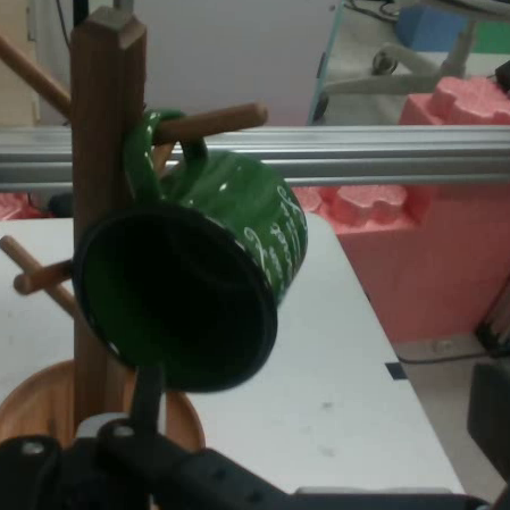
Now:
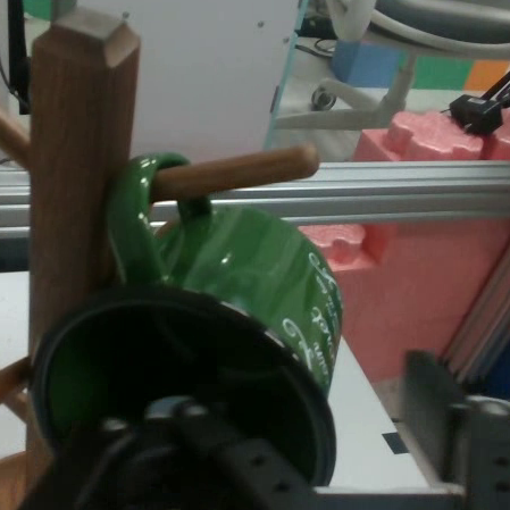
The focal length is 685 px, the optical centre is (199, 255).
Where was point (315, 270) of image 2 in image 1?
[280, 199]
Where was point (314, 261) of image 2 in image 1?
[281, 192]
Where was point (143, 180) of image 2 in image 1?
[149, 128]
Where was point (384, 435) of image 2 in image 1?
[386, 364]
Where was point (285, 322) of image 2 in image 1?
[246, 229]
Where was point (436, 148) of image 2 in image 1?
[477, 112]
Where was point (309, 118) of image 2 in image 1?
[367, 83]
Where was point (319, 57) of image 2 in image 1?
[384, 21]
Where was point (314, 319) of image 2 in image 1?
[272, 231]
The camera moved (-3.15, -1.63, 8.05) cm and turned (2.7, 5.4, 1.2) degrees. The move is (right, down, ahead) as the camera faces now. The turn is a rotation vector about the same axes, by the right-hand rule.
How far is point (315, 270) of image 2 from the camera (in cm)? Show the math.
Same point in image 1: (280, 199)
Lens distortion: small
Without the rotation = (280, 199) rotated by (-2.7, -5.4, -1.2) degrees = (214, 231)
Shift in x = 214 - 315 = -101 px
Pixels from centre = 214 - 199 = 15 px
Depth = (focal length * move right - pixels from centre * move ahead) / shift = (685 * (-3.15) - 15 * 8.05) / (-101) = (-2157.75 - 120.75) / (-101) = -2278.5 / (-101) = 22.6 cm
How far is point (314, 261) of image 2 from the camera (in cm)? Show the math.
Same point in image 1: (281, 192)
Lens distortion: small
Without the rotation = (281, 192) rotated by (-2.7, -5.4, -1.2) degrees = (215, 224)
Shift in x = 215 - 314 = -99 px
Pixels from centre = 215 - 199 = 16 px
Depth = (focal length * move right - pixels from centre * move ahead) / shift = (685 * (-3.15) - 16 * 8.05) / (-99) = (-2157.75 - 128.8) / (-99) = -2286.55 / (-99) = 23.1 cm
